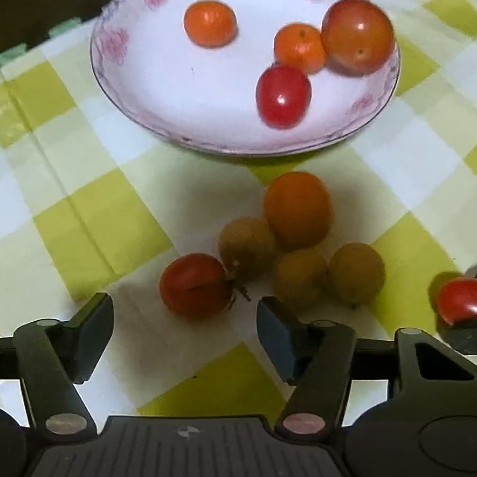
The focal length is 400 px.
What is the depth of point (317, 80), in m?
0.223
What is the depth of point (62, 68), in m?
0.252
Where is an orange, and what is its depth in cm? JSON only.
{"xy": [297, 206], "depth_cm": 16.9}
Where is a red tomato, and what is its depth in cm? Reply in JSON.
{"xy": [283, 94], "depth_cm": 19.1}
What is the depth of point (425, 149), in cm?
20.3
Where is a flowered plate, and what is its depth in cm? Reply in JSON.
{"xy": [189, 94], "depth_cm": 22.3}
